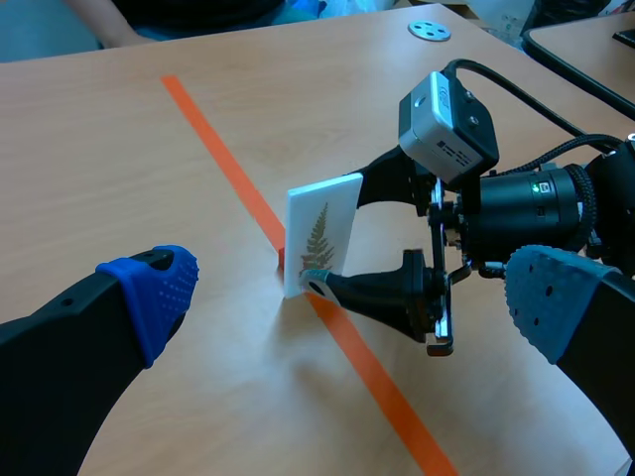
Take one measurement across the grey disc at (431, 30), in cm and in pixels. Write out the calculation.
Actual size ≈ 7.1 cm
Edges: (408, 26), (450, 35)
Size in pixels = √((450 − 408)² + (35 − 26)²) = 43 px
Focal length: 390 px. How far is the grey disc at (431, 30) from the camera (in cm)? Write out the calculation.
Depth = focal length × actual size ÷ size in pixels = 390 × 7.1 ÷ 43 = 64.4 cm
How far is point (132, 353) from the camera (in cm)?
9.0
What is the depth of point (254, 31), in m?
0.574
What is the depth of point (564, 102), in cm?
55.8
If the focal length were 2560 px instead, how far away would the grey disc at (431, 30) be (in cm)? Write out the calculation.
Depth = focal length × actual size ÷ size in pixels = 2560 × 7.1 ÷ 43 = 422.7 cm
